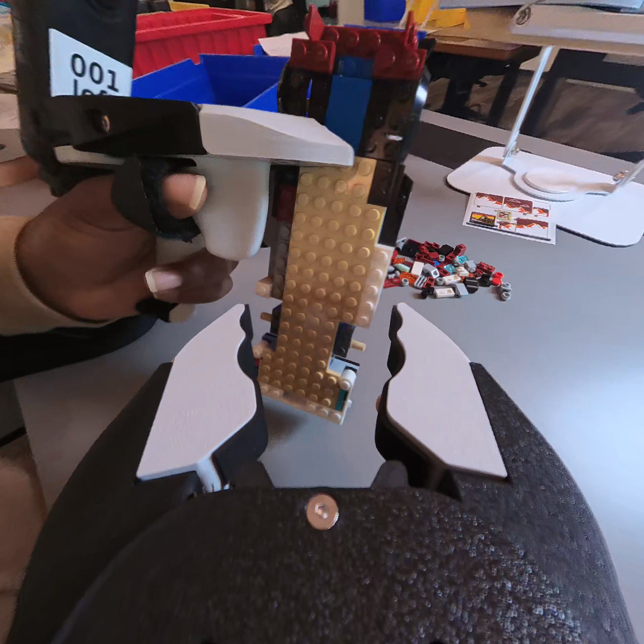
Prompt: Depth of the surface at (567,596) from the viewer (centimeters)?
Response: 4.3 centimeters

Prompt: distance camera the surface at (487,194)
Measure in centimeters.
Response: 35.7 centimeters

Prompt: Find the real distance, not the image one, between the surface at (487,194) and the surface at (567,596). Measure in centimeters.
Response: 42.0 centimeters

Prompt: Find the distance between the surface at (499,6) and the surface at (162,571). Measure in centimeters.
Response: 46.1 centimeters

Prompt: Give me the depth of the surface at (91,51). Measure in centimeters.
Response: 13.5 centimeters

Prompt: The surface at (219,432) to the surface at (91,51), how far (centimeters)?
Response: 19.8 centimeters

